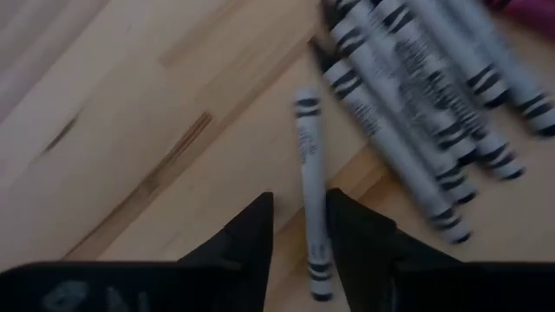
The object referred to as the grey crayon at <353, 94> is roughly 9.6 centimetres long.
